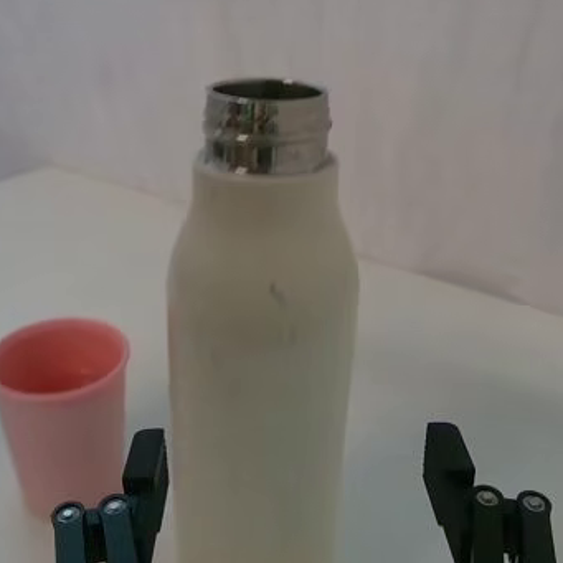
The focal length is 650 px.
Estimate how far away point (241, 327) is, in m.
0.19
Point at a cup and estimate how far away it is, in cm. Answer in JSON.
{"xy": [58, 370], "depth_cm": 34.4}
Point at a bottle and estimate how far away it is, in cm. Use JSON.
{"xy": [263, 268], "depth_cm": 18.6}
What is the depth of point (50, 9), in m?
0.71
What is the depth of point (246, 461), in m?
0.21
